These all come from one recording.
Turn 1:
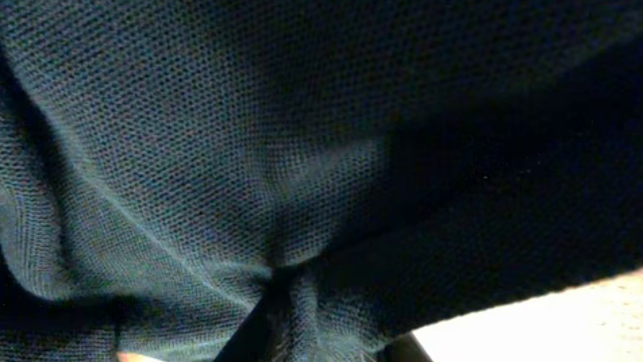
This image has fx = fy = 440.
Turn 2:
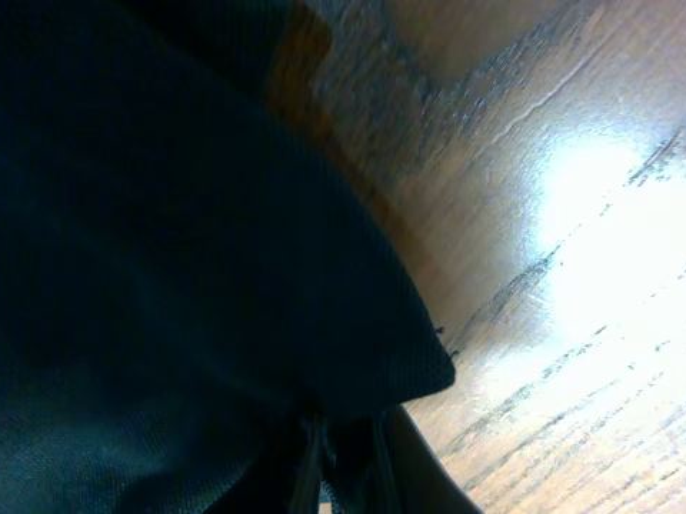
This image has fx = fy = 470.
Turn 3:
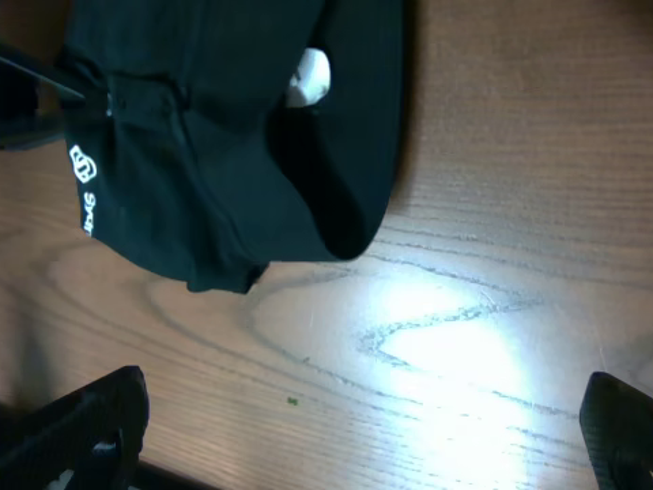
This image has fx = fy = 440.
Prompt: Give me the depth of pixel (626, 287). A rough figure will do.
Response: About 209mm

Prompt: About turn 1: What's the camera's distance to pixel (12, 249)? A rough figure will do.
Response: About 90mm

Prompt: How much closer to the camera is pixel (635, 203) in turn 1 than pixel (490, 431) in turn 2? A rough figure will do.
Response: 34mm

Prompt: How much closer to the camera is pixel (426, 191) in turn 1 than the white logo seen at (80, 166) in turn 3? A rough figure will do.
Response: 231mm

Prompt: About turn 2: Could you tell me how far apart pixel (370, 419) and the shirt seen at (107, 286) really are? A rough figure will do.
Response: About 53mm

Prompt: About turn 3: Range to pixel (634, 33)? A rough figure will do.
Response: About 186mm

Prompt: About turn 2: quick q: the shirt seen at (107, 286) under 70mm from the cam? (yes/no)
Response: No

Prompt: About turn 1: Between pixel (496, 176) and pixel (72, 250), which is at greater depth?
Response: Pixel (72, 250)

